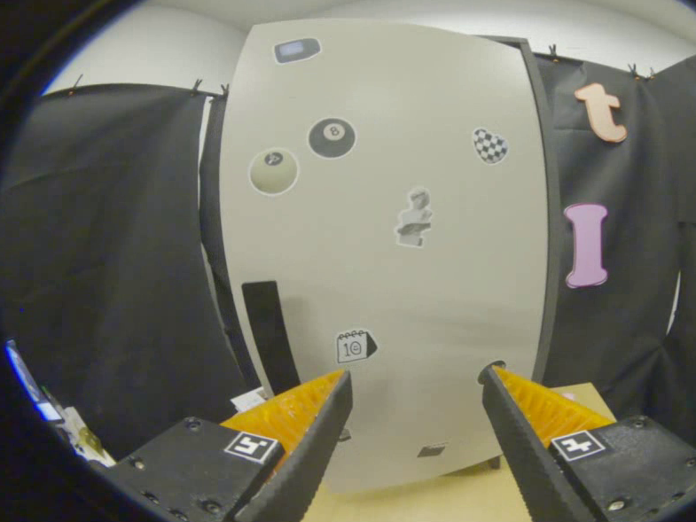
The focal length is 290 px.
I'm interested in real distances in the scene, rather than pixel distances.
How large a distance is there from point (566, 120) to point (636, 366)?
1.144 meters

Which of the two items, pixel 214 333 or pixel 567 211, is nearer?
pixel 567 211

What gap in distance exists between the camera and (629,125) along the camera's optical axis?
50.5cm

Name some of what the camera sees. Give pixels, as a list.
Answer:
- dark vertical handle strip (269, 334)

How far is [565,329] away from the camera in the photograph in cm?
73.2

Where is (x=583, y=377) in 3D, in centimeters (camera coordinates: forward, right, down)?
(71.5, 86.0, 52.5)

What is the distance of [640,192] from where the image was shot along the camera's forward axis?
1.786 feet

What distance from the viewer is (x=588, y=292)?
0.686 m

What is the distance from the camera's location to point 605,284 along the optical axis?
2.153 ft

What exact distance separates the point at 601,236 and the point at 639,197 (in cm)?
24.8

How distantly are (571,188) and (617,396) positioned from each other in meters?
1.042

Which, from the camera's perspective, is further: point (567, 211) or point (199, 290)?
point (199, 290)

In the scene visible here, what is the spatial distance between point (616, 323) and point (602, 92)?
1.011 meters

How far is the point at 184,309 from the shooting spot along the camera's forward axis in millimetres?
917

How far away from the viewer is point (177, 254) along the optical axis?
902 mm

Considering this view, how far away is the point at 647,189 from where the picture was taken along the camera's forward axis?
20.66 inches

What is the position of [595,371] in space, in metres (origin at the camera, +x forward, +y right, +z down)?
(0.693, 0.904, 0.502)
